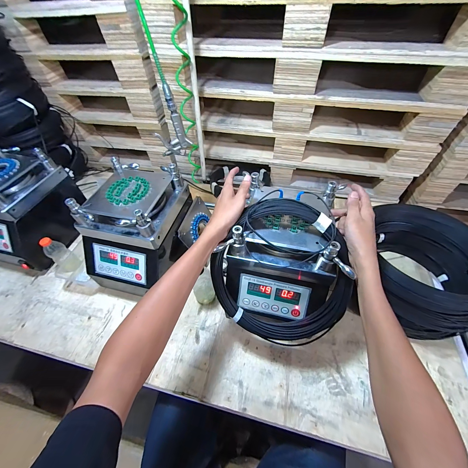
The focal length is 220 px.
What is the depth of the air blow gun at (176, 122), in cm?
58.0
